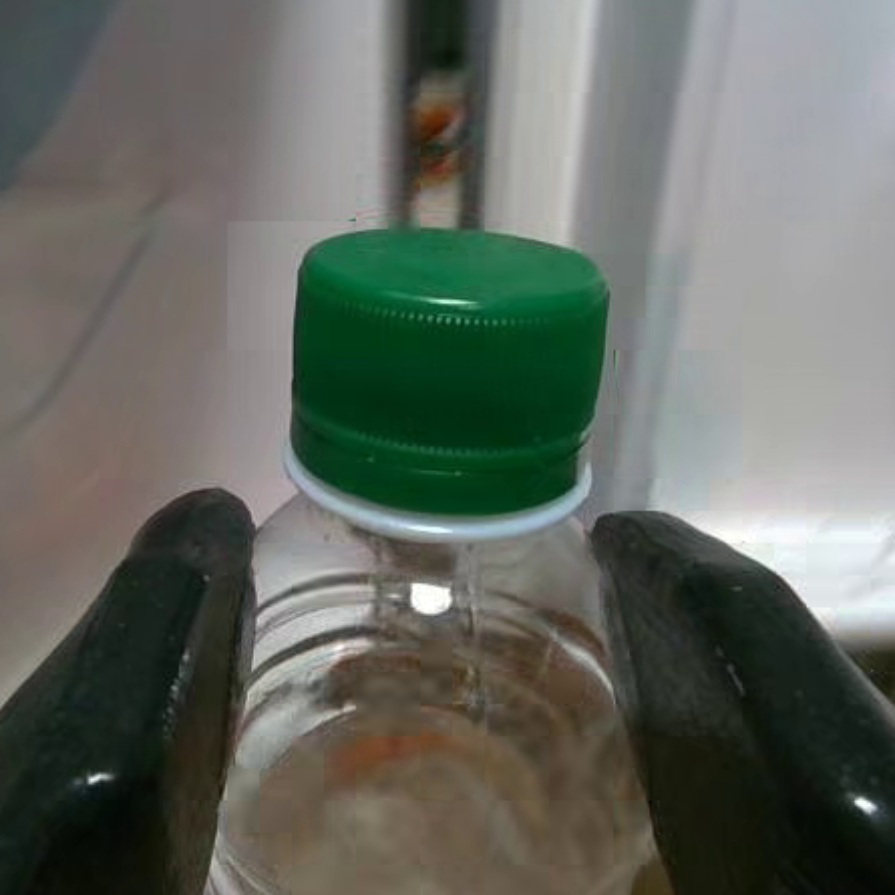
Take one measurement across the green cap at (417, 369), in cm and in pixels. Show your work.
Actual size ~ 2.8 cm
Endpoints: (293, 363), (600, 380)
Size in pixels = sqrt((600 - 293)**2 + (380 - 363)**2) = 307 px
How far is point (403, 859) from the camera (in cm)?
10.0
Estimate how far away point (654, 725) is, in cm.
8.1
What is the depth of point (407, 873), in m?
0.100
